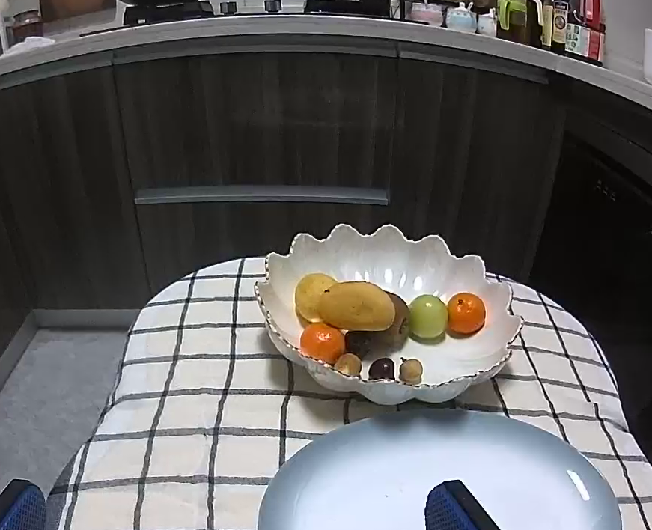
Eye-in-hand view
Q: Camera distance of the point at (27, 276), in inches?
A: Somewhere near 43.7 inches.
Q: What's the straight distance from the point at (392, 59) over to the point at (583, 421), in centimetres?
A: Roughly 77.7 centimetres in a straight line.
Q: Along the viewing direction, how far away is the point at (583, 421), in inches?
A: About 16.9 inches.
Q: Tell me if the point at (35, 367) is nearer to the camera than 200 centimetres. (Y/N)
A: Y
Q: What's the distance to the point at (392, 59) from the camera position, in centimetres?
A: Looks like 91.3 centimetres.
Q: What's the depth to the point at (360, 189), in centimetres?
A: About 106.5 centimetres from the camera.
